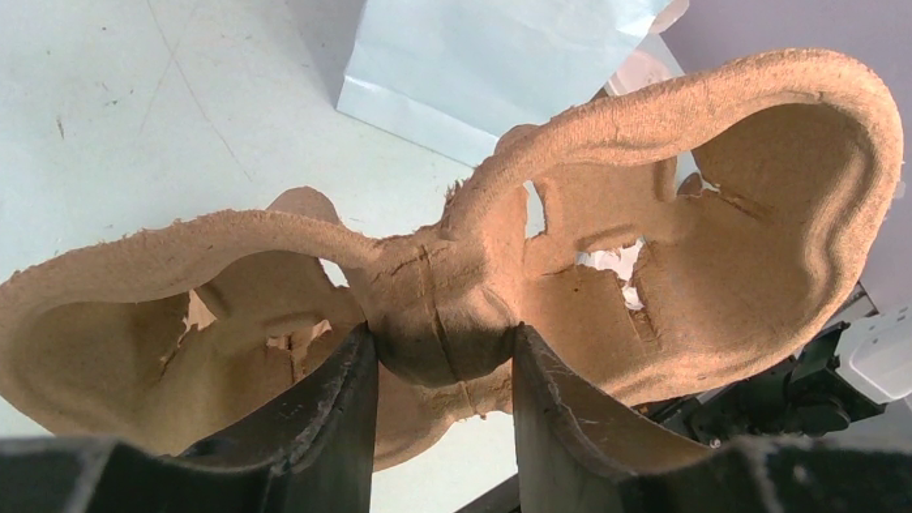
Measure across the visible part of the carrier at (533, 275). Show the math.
Physical span ≈ 20.2 cm
Endpoints: (26, 414), (899, 176)
Span in the image = √((899 − 26)² + (414 − 176)²) = 905 px
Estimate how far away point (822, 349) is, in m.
0.536
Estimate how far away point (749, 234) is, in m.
0.152
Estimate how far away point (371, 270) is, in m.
0.118
